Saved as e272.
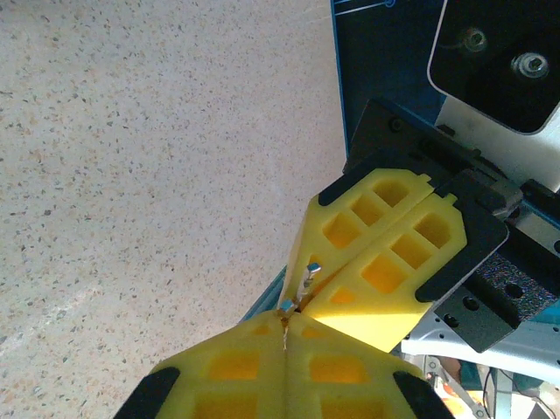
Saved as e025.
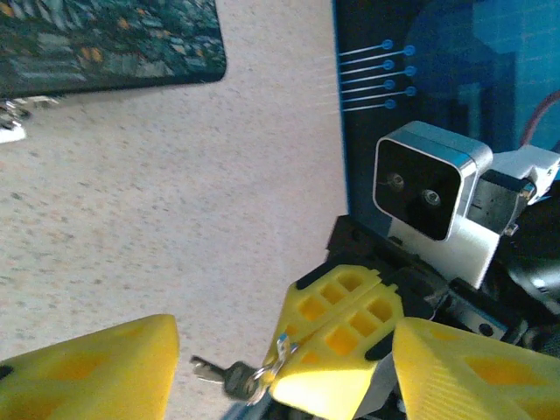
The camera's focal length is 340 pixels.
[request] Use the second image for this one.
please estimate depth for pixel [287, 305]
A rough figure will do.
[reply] About 0.15 meters.
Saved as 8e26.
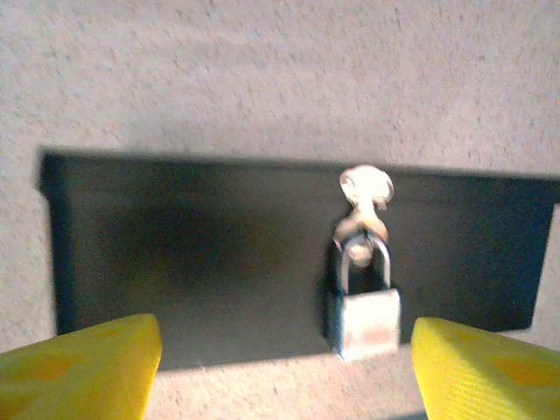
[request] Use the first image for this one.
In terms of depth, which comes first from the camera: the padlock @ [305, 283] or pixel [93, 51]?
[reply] The padlock @ [305, 283], by the look of it.
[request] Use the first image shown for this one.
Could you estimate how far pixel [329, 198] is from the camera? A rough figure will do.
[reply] Somewhere near 0.12 meters.
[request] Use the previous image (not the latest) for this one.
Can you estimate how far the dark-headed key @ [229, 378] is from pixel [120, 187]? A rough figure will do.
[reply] They're about 0.17 meters apart.
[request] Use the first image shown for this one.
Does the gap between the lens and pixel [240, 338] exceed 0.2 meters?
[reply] No
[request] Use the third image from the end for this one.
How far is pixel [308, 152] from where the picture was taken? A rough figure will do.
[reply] 0.52 meters or so.
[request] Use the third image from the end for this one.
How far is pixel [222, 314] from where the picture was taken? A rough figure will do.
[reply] It's roughly 0.35 meters from the lens.
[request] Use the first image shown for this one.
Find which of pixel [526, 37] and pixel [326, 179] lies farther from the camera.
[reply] That would be pixel [326, 179].
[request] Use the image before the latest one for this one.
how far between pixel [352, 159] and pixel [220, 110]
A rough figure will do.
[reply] Approximately 0.43 meters.
